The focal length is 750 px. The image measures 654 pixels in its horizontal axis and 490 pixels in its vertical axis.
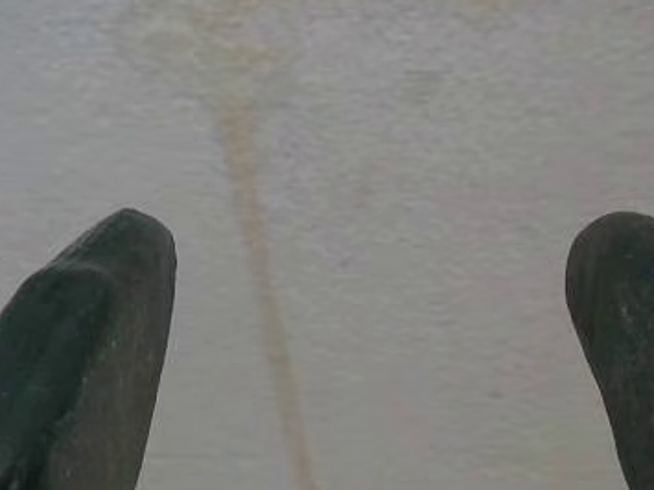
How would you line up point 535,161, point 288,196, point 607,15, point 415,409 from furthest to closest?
point 415,409, point 288,196, point 535,161, point 607,15

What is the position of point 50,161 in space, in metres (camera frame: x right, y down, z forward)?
(-0.098, -0.030, 0.261)

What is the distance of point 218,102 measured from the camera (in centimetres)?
23.2

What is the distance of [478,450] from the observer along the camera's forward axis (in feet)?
0.919

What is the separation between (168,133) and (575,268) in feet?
0.556

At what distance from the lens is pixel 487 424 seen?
27.2 centimetres

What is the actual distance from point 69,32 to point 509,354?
178 mm

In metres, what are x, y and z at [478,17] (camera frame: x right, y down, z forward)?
(0.041, -0.061, 0.199)

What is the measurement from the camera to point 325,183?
0.238 metres

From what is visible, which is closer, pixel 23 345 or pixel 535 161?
pixel 23 345

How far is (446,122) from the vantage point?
0.216 metres

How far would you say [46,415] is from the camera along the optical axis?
0.061 m

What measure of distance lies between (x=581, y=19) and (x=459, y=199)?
63mm

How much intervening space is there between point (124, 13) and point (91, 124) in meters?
0.043

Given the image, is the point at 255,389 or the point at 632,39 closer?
the point at 632,39

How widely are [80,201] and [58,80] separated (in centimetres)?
4.6

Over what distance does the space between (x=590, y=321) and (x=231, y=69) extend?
0.155 meters

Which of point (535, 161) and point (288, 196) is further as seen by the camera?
point (288, 196)

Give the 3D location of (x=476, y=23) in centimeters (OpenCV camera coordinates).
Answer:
(4.0, -6.0, 19.9)

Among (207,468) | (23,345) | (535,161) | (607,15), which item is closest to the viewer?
(23,345)

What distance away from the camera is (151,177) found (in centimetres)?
25.4

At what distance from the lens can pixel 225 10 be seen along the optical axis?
0.215 metres

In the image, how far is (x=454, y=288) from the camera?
0.805 feet
